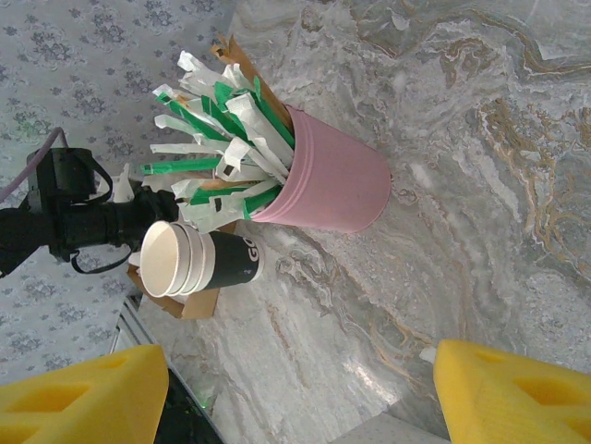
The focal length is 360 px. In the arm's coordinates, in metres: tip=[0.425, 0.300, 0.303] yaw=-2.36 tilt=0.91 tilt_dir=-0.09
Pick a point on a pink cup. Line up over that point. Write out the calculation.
Pink cup: pixel (328, 180)
Where the gripper would land: (512, 311)
Gap right in the image ≈ -0.105 m
Gap up in the image ≈ 0.113 m
Image right, in the arm's axes = (cos(yaw), sin(yaw)) = (cos(-2.36), sin(-2.36)) = (-0.710, -0.704)
Image up, in the arm's axes = (-sin(yaw), cos(yaw)) = (0.704, -0.710)
Move = gap right * image right + gap up * image up = -0.105 * (-0.710, -0.704) + 0.113 * (0.704, -0.710) = (0.154, -0.006) m
Goal = tip + move = (0.425, 0.300) + (0.154, -0.006) = (0.579, 0.294) m
Length of the move = sqrt(0.154^2 + (-0.006)^2) = 0.154 m
Lined up to begin with (within 0.02 m)? 0.154 >= 0.02, so no
